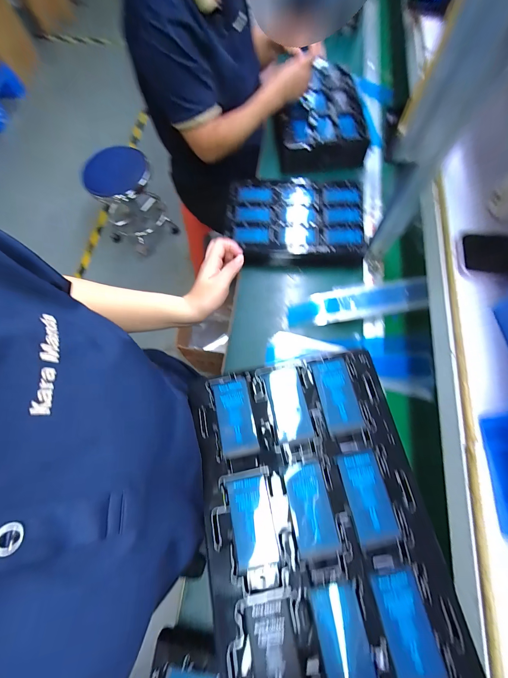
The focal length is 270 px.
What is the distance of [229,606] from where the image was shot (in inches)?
10.05

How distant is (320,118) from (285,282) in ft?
1.585

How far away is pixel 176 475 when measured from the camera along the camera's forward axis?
0.230 meters

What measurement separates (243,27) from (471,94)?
0.700 meters

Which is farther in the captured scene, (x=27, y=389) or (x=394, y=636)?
(x=394, y=636)

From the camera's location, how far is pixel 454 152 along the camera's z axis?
398 millimetres

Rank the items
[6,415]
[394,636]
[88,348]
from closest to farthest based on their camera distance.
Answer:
1. [6,415]
2. [88,348]
3. [394,636]

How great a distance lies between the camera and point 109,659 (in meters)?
0.166

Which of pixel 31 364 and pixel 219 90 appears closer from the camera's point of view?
pixel 31 364

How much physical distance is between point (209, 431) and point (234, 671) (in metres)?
0.205

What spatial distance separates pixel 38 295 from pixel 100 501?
14.6 centimetres

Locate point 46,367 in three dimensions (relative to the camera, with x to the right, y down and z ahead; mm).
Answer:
(-129, 18, 168)

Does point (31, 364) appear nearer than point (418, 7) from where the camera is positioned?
Yes

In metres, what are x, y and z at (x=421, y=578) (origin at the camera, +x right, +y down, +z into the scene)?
(0.162, 0.232, 0.262)

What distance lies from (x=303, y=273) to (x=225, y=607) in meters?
0.602

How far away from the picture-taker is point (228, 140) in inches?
29.18

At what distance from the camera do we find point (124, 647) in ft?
0.580

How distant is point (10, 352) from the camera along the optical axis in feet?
0.514

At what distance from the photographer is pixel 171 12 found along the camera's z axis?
543mm

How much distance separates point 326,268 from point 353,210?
0.152m

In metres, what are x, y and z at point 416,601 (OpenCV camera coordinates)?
(0.153, 0.247, 0.255)

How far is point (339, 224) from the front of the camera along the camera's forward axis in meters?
0.642

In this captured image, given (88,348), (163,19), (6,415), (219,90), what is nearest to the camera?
(6,415)
